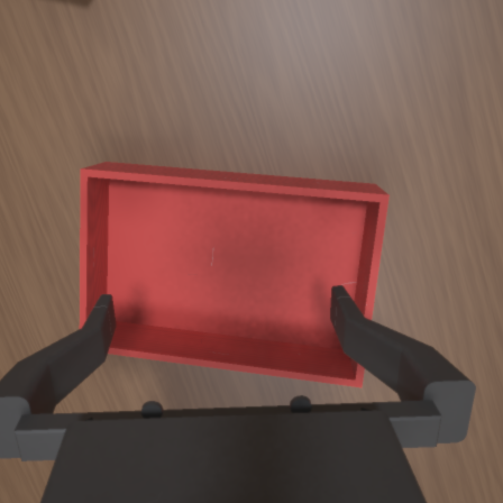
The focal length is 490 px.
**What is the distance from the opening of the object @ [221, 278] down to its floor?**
Around 2.5 cm

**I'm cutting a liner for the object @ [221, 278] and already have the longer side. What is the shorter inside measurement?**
Around 7.4 cm

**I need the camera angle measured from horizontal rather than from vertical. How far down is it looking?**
Around 73°

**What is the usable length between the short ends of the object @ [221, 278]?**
Around 11.4 cm

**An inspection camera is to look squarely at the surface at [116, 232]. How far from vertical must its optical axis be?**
Around 0°

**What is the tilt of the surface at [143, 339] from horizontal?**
Around 90°

